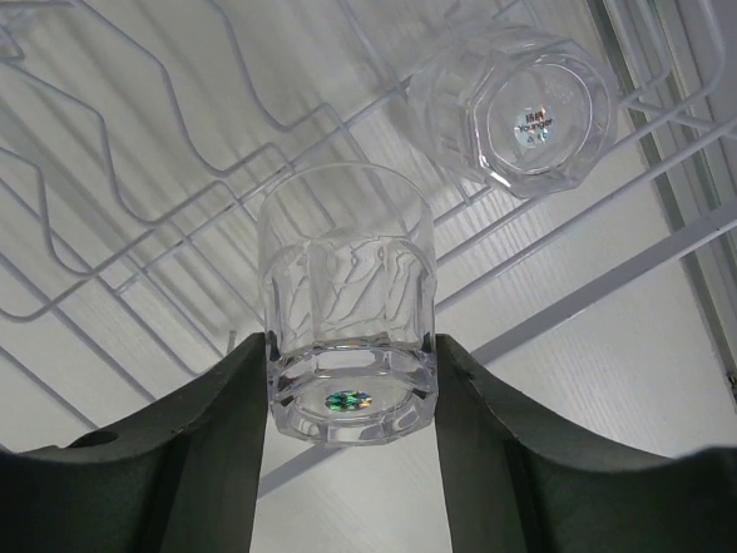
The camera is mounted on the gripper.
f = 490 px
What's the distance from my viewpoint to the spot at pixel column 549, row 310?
~15.9 cm

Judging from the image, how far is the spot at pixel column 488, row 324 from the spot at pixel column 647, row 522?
~25.1 cm

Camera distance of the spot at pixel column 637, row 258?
~15.5 cm

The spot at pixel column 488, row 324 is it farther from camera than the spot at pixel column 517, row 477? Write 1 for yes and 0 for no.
1

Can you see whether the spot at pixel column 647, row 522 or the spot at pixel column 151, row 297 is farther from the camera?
The spot at pixel column 151, row 297

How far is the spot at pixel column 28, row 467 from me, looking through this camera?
~4.0 cm

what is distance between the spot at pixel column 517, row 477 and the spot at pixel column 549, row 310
~10.3 cm

